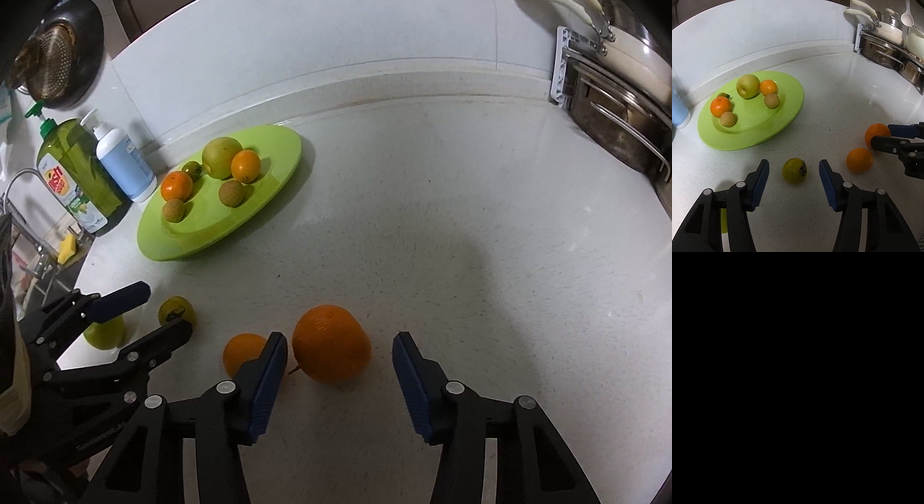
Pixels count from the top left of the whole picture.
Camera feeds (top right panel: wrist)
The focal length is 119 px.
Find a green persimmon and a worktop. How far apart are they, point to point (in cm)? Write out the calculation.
Green persimmon: pixel (794, 170), depth: about 11.8 cm
Worktop: pixel (843, 93), depth: about 23.1 cm
Offset in the image plane: about 16.3 cm
Depth offset = 23.1 - 11.8 = 11.3 cm
Straight-line distance = sqrt(offset in the image plane^2 + depth offset^2) = sqrt(16.3^2 + 11.3^2) = 19.8 cm
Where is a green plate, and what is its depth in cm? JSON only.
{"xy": [787, 118], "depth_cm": 17.0}
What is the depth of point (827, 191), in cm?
8.3
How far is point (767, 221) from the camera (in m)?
0.105
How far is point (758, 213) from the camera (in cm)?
11.1
